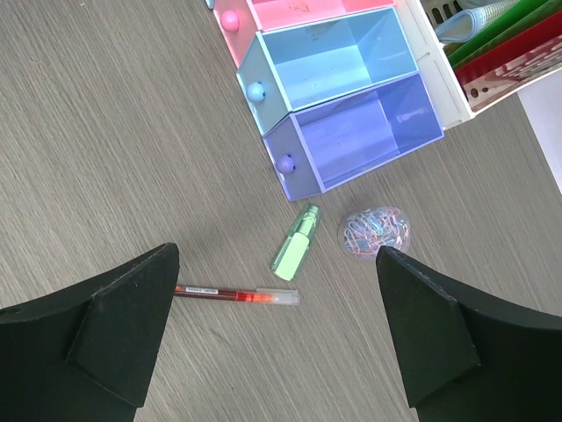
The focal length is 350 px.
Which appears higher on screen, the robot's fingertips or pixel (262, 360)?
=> The robot's fingertips.
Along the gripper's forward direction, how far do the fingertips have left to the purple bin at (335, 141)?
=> 23.1 centimetres.
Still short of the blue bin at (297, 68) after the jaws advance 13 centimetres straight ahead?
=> Yep.
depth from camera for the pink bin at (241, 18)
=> 31.4 centimetres.
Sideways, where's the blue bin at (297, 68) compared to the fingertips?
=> Right by 1.8 centimetres.
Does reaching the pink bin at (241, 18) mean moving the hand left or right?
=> Left.
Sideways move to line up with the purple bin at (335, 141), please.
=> Right by 6.2 centimetres.
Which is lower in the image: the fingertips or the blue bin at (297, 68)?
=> The fingertips.
